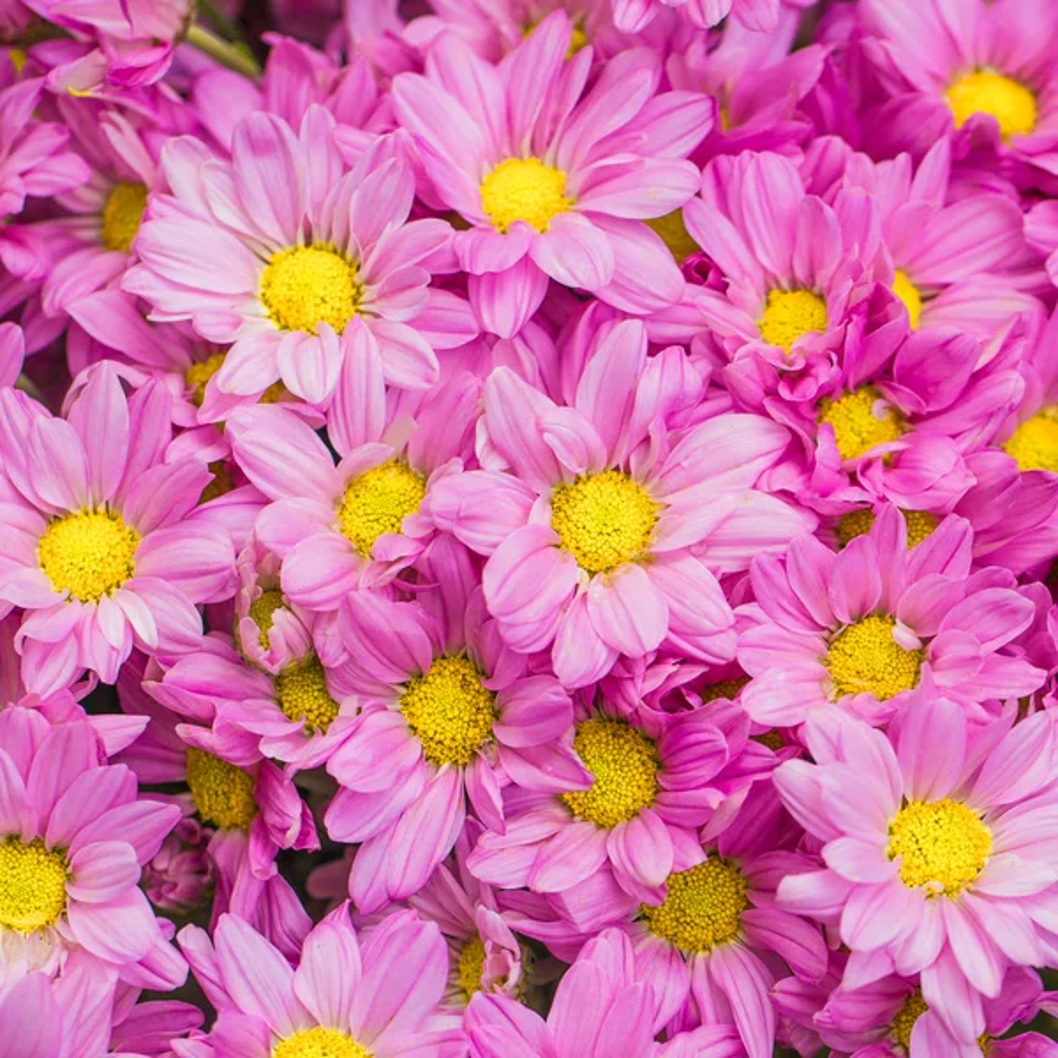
**Question:** In the real world, how wide is the daisy-like flower seen at (x=614, y=512)?
1. 0.023m 2. 0.047m
**Answer:** 2. 0.047m

**Question:** will need to grip the yellow flower center seen at (x=614, y=771), how wide is it
**Answer:** 0.016m

**Question:** Kindly provide the distance between the daisy-like flower seen at (x=614, y=512) and the yellow pollen disc seen at (x=450, y=711).
1. 0.025m 2. 0.037m 3. 0.017m
**Answer:** 2. 0.037m

**Question:** What does the green stem seen at (x=223, y=52) measure across?
**Answer:** 0.003m

